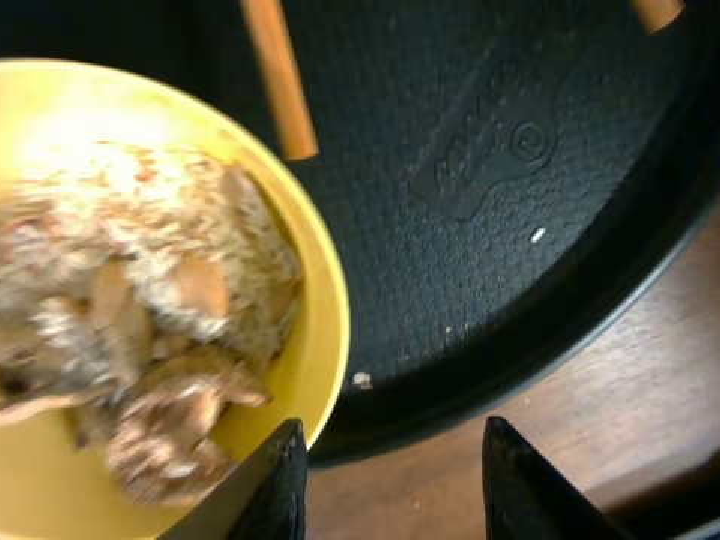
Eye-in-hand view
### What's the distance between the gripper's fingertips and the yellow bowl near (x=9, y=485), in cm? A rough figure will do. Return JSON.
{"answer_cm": 11}

